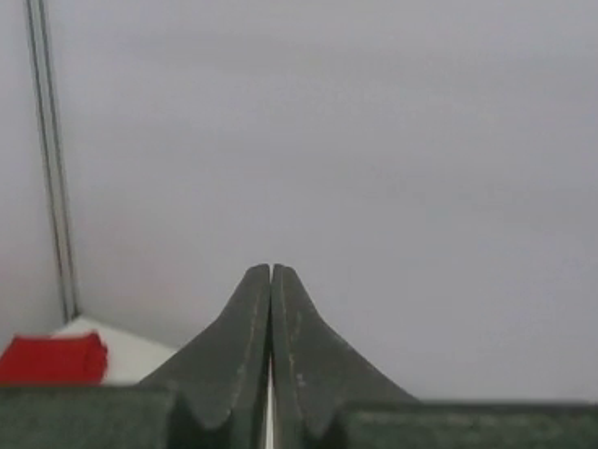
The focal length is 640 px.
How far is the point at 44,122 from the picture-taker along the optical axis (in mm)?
1138

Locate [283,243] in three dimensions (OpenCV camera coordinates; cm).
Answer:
(-2.5, 2.9, 101.1)

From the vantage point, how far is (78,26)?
3.439 feet

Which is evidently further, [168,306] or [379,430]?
[168,306]

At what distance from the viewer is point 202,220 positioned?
3.512ft

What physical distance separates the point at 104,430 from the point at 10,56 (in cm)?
116.0

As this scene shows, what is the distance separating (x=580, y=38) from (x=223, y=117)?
0.51m

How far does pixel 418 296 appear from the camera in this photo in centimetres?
93.6

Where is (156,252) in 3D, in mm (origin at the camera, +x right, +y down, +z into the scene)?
(-259, 51, 1143)

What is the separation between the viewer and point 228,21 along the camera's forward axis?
0.92 m

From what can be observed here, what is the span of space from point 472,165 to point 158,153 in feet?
1.71

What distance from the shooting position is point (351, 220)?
0.94 metres

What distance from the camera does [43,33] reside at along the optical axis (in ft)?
3.56

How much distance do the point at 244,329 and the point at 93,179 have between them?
1.12 meters

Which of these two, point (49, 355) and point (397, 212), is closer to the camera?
point (397, 212)

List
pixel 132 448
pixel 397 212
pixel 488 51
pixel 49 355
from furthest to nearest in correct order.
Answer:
pixel 49 355 > pixel 397 212 > pixel 488 51 > pixel 132 448

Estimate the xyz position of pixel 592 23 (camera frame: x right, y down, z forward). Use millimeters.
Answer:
(332, -227, 724)

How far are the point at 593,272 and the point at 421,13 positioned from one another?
0.39 meters

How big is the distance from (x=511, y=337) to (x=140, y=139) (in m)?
0.67

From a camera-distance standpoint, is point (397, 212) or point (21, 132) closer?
point (397, 212)

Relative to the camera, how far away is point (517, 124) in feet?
2.61

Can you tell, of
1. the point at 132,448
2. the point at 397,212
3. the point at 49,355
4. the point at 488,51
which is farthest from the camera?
the point at 49,355

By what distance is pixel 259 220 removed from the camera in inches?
40.09
